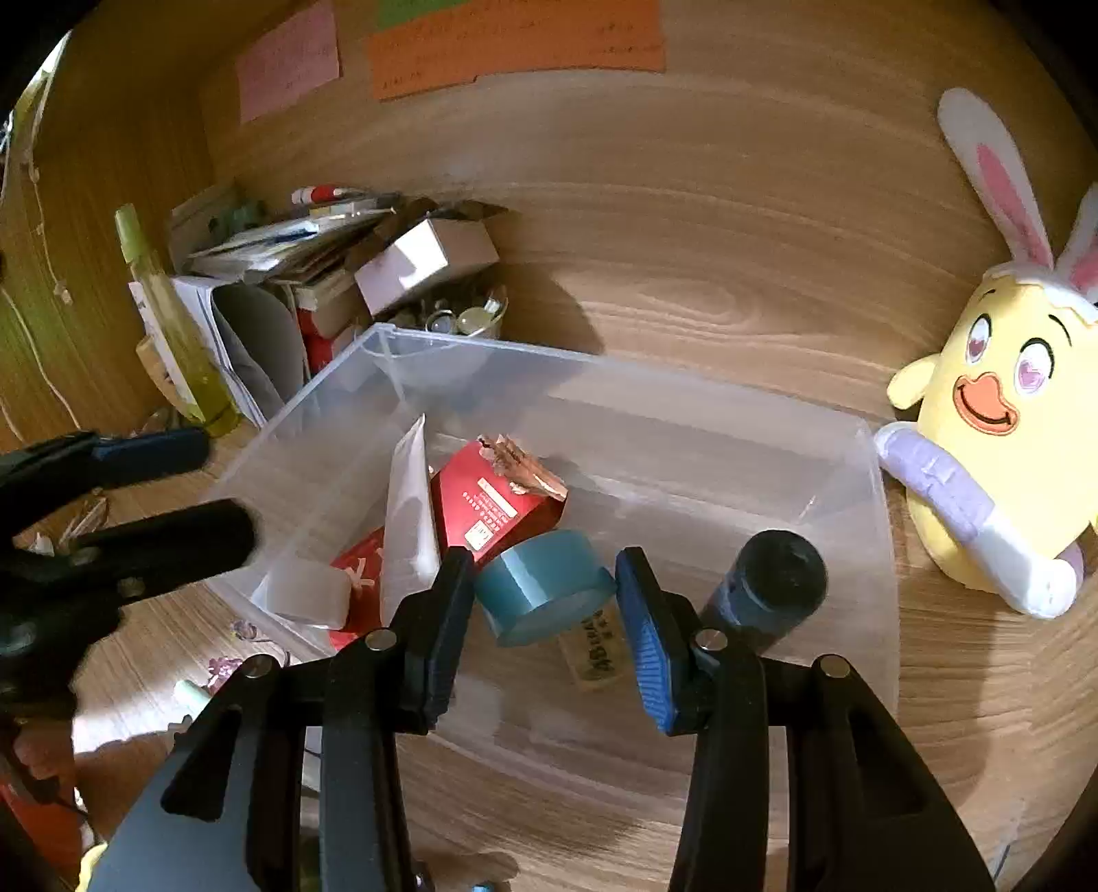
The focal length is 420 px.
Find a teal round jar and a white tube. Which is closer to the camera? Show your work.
Teal round jar: at (543, 591), depth: about 10.2 cm
White tube: at (412, 508), depth: about 19.4 cm
Depths: 10.2 < 19.4
Closer: teal round jar
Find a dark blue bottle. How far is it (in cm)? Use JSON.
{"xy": [769, 591], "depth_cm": 8.5}
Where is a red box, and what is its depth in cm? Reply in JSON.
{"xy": [495, 508], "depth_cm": 18.8}
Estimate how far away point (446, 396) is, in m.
0.236
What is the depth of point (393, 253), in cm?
23.2
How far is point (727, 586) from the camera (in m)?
0.098
